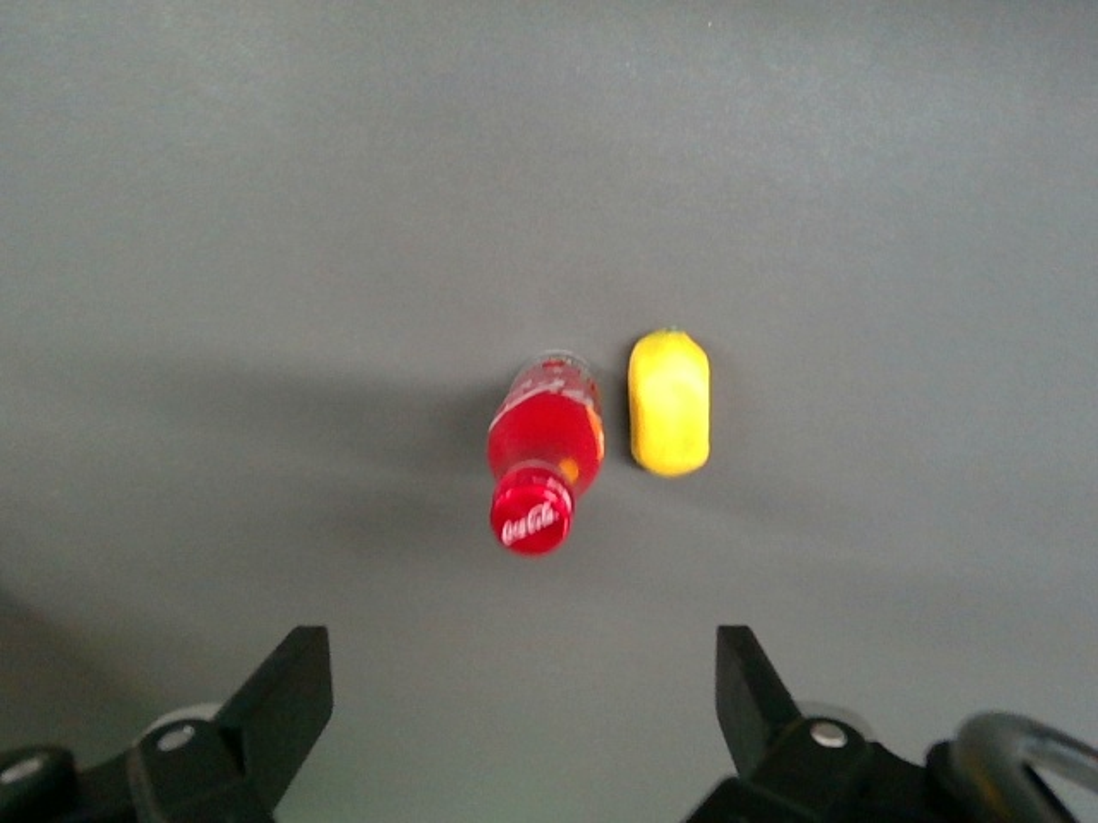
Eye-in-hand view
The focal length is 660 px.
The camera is 39 centimeters above the tabletop.
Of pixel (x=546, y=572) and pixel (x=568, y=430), pixel (x=568, y=430) is higher.
